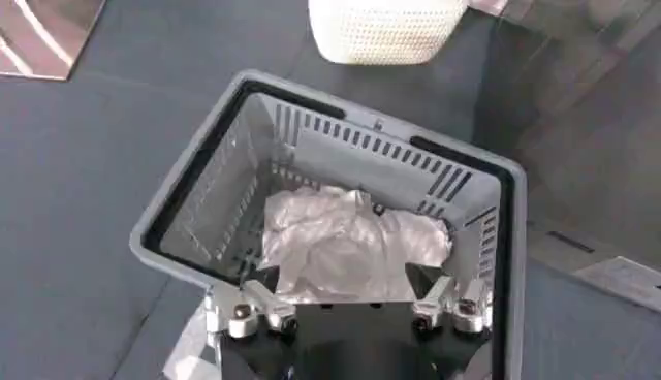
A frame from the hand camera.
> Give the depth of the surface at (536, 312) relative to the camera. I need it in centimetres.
Around 55.5 centimetres.
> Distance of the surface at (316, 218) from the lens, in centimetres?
That's 51.4 centimetres.
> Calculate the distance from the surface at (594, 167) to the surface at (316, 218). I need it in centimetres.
About 37.3 centimetres apart.
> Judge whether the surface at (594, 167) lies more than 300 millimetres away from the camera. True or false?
True
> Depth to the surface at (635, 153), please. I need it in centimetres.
It's about 39.5 centimetres away.
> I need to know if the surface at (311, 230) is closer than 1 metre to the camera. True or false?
True
